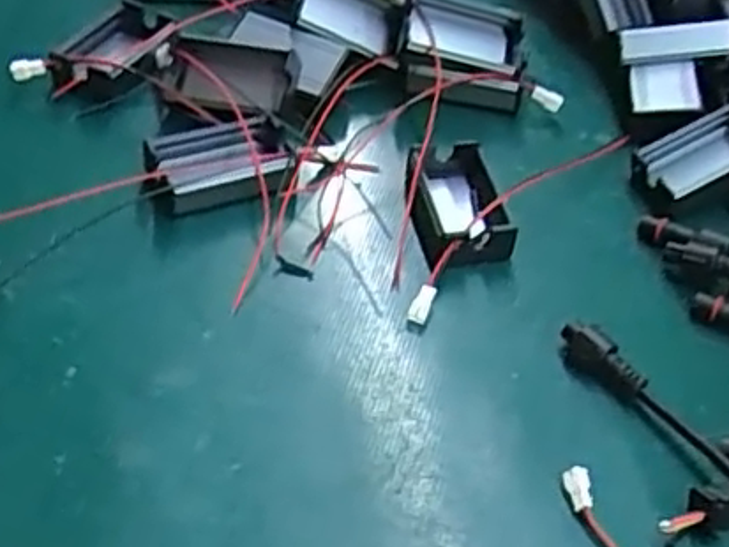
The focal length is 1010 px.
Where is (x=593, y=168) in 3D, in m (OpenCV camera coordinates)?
(0.095, -0.044, 0.420)

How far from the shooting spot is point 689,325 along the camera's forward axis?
0.36 meters

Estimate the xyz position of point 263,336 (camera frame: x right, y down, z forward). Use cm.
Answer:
(-3.4, 2.1, 34.1)

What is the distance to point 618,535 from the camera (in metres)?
0.30

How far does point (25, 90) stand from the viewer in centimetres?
42.7

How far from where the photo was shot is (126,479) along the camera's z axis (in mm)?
299

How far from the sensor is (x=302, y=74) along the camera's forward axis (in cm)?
42.2

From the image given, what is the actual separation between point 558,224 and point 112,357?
175 millimetres

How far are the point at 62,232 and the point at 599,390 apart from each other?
0.20 m

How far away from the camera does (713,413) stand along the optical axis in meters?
0.34

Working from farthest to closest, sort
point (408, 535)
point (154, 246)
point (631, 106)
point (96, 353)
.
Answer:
point (631, 106), point (154, 246), point (96, 353), point (408, 535)

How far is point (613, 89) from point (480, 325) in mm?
150

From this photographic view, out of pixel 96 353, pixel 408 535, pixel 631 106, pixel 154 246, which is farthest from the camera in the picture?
pixel 631 106

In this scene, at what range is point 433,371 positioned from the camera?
34.0cm

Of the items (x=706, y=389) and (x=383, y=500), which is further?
(x=706, y=389)

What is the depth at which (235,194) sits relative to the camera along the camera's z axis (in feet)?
1.27

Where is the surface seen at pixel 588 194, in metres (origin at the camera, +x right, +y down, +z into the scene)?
(0.090, -0.031, 0.406)

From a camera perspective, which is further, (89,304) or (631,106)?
(631,106)

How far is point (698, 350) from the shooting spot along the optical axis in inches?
13.98

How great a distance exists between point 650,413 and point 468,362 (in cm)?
6.2

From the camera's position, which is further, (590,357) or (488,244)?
(488,244)

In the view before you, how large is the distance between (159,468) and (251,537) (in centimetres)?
3.6

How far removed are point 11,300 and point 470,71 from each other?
0.21 m
